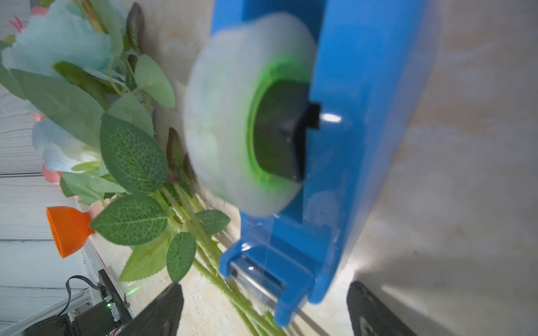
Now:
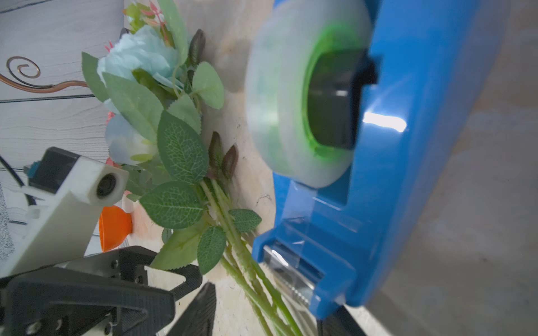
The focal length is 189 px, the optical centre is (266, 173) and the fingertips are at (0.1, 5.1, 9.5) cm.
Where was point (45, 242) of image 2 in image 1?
out of view
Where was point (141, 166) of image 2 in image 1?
[88, 174]
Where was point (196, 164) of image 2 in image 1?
[154, 170]
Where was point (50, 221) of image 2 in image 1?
out of view
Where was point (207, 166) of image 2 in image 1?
[167, 170]
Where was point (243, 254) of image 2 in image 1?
[215, 256]
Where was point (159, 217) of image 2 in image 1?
[118, 236]
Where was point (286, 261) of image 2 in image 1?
[251, 277]
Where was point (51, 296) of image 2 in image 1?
out of view
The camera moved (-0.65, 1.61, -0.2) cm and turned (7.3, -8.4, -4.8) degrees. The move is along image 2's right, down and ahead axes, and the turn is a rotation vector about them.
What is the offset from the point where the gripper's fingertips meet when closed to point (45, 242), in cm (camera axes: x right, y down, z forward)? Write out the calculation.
Match in image 1: out of view, so can't triangulate
Depth by eye ≈ 13.1 cm
Right of the camera ≈ -15.4 cm
Down from the camera ≈ 4.5 cm
From the fingertips = (right, down, depth) − fingertips = (-15.4, 4.5, 13.1) − (0.1, 5.1, 9.5) = (-15.5, -0.6, 3.6) cm
Would closing now pinch that exact spot? no
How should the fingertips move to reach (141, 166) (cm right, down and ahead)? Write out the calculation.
Match in image 1: (88, 174)
Lens distortion: small
Without the rotation = (88, 174) rotated by (-7.3, 8.4, 4.8) degrees = (133, 184)
Disparity in y = 184 − 166 = 18 px
Pixels from centre = 184 − 173 = 11 px
Depth = (focal length × move down − pixels from centre × move ahead) / disparity = (189 × 1.61 − 11 × (-0.2)) / 18 = (304.29 − (-2.2)) / 18 = 306.49 / 18 = 17.0 cm
Right of the camera = (x − centre x) × depth / focal length = (141 − 266) × 17.0 / 189 = -11.2 cm
Down from the camera = (y − centre y) × depth / focal length = (166 − 173) × 17.0 / 189 = -0.6 cm
From the fingertips = (right, down, depth) − fingertips = (-11.2, -0.6, 17.0) − (0.1, 5.1, 9.5) = (-11.3, -5.7, 7.5) cm
Would closing now pinch that exact spot? no
